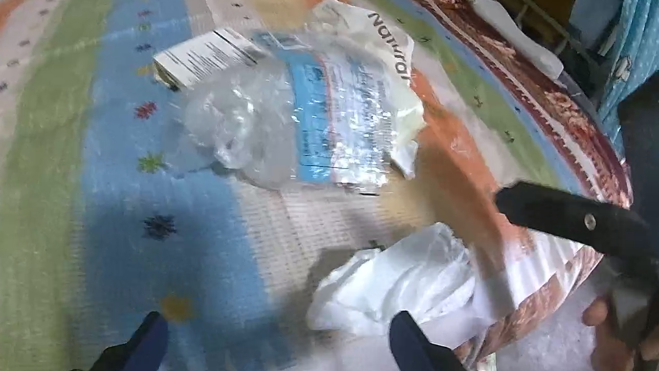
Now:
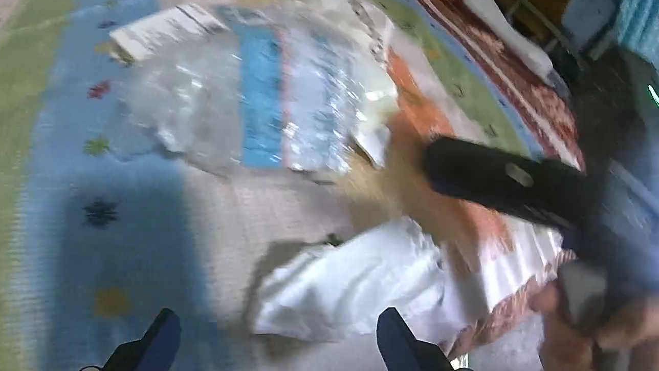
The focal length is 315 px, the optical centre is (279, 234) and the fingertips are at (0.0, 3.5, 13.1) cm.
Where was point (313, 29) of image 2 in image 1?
[347, 54]
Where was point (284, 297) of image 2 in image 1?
[338, 297]
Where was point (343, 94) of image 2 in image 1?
[378, 113]
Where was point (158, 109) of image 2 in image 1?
[215, 130]
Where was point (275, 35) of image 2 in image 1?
[316, 61]
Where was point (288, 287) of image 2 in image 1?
[342, 287]
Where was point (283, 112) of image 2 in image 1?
[331, 133]
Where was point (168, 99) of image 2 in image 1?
[223, 120]
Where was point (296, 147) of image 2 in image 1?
[343, 163]
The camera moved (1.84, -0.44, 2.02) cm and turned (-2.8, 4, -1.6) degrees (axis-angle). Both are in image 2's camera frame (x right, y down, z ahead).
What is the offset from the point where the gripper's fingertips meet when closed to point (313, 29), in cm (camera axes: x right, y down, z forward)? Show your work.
Same point in image 1: (347, 54)
Lens distortion: too large to triangulate
Depth by eye ~ 17.6 cm
Right of the camera ~ 2.3 cm
Down from the camera ~ -13.5 cm
Offset = (right, down, depth) - fingertips = (2.3, -13.5, 17.6) - (0.0, 3.5, 13.1) = (2.3, -17.0, 4.5) cm
Would the fingertips close on that exact spot? no
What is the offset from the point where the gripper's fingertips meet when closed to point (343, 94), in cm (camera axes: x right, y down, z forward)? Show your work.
Same point in image 1: (378, 113)
Lens distortion: too large to triangulate
Depth by eye ~ 18.9 cm
Right of the camera ~ 4.2 cm
Down from the camera ~ -9.1 cm
Offset = (right, down, depth) - fingertips = (4.2, -9.1, 18.9) - (0.0, 3.5, 13.1) = (4.2, -12.6, 5.8) cm
Would the fingertips close on that exact spot? no
